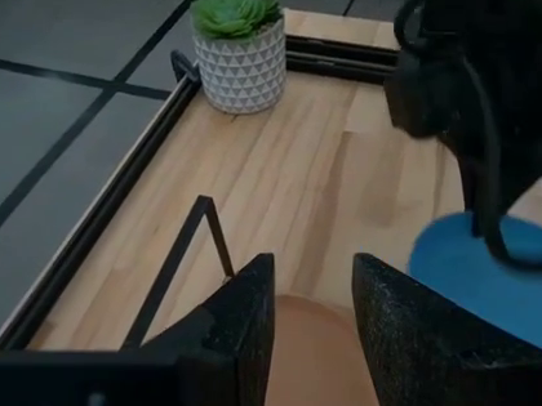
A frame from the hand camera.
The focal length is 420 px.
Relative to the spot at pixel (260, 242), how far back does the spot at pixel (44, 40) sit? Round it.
About 2.0 m
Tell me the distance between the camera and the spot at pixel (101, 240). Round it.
About 0.5 m
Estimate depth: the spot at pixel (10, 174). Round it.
About 1.8 m
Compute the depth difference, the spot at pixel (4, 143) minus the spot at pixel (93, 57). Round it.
About -0.4 m
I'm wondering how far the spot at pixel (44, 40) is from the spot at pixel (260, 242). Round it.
About 2.6 m
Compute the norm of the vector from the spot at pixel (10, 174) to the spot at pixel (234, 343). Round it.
About 2.1 m
